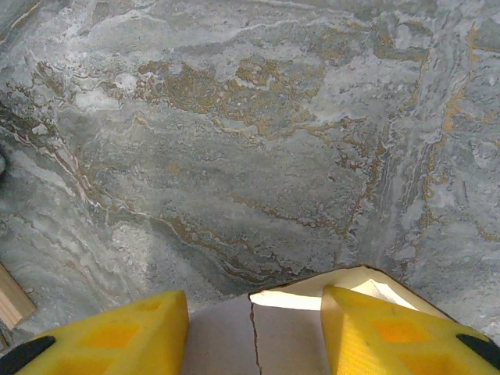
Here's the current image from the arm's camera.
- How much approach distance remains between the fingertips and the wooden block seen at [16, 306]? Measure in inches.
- Around 5.4 inches to go.
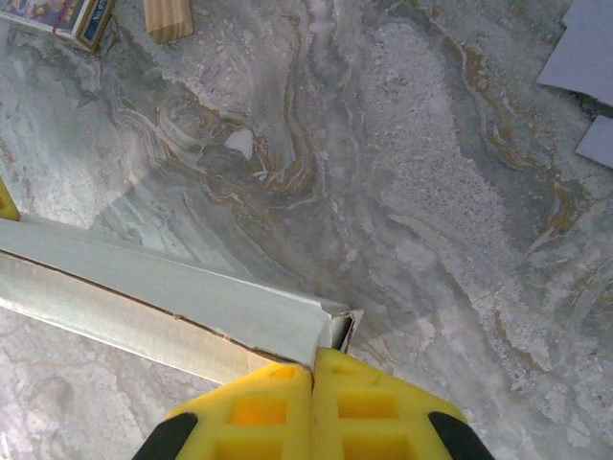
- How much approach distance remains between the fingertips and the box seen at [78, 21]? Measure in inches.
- Around 9.2 inches to go.
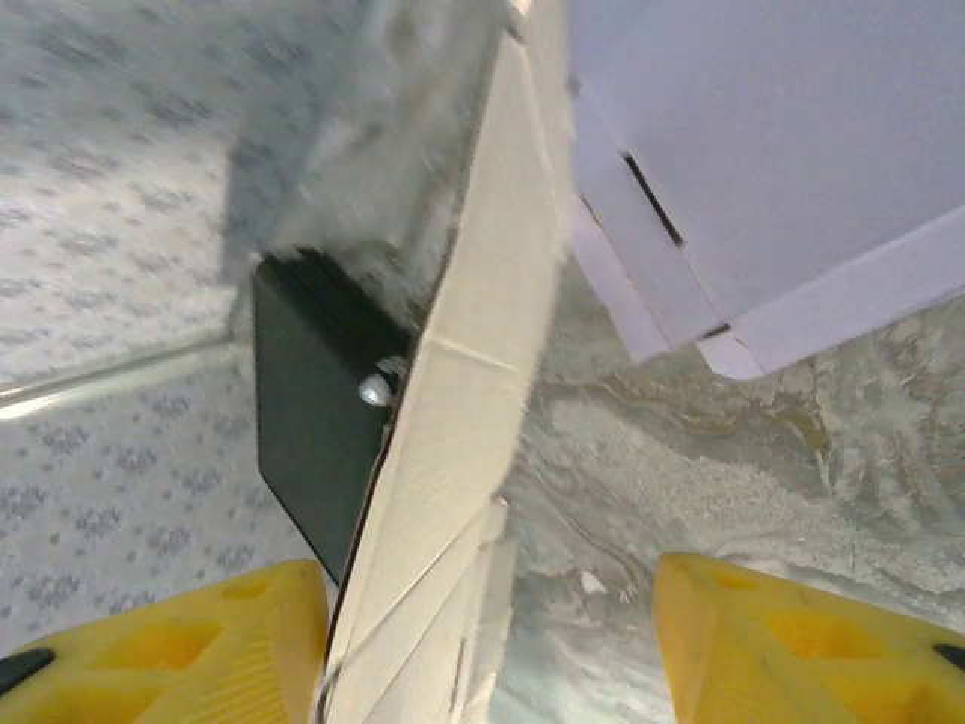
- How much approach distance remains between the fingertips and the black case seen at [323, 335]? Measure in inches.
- Around 13.9 inches to go.
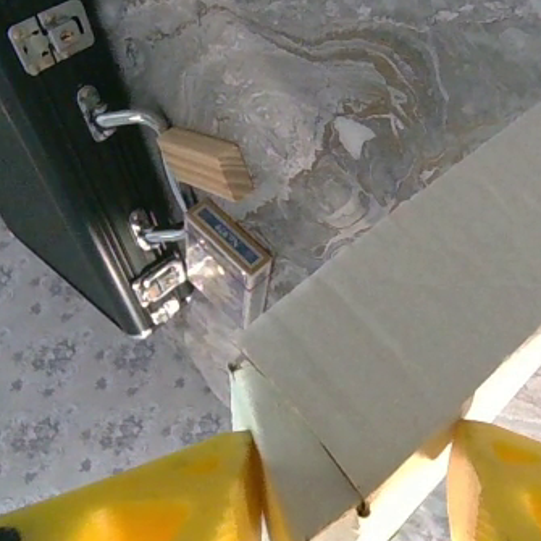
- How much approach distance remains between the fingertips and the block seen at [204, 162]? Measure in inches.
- Around 9.6 inches to go.
